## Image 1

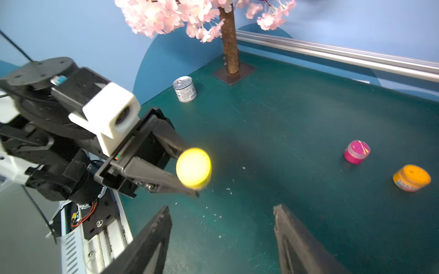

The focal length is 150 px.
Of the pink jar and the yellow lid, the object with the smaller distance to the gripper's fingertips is the yellow lid.
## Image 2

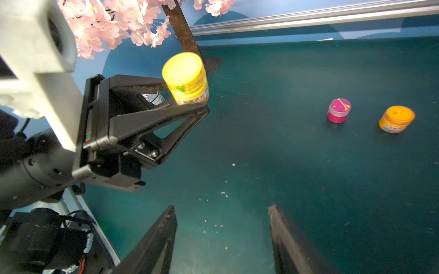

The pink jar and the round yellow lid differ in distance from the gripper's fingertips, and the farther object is the pink jar.
